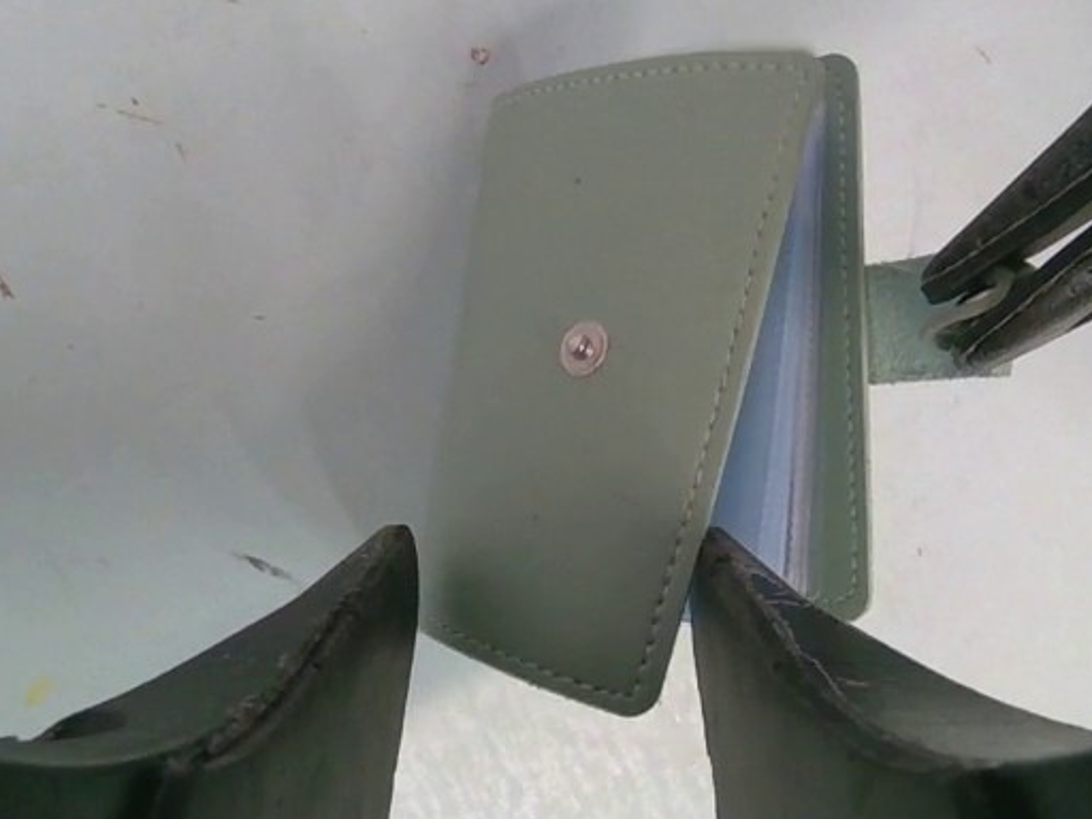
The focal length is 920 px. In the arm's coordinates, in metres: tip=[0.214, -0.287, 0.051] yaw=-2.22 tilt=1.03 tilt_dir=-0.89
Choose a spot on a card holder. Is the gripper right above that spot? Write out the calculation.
Card holder: pixel (623, 374)
Going straight down, the gripper lands at: (551, 549)
Error right in the image ≈ 0.006 m
Error up in the image ≈ 0.026 m
Image right, in the arm's axes = (cos(yaw), sin(yaw)) = (cos(-2.22), sin(-2.22)) = (-0.605, -0.797)
Image up, in the arm's axes = (-sin(yaw), cos(yaw)) = (0.797, -0.605)
Move = error right × image right + error up × image up = 0.006 × (-0.605, -0.797) + 0.026 × (0.797, -0.605) = (0.017, -0.021) m
Target = tip + move = (0.214, -0.287) + (0.017, -0.021) = (0.231, -0.308) m
Distance to move = √(0.017² + (-0.021)²) = 0.027 m
Lined up (within 0.02 m)? 0.027 ≥ 0.02, so no
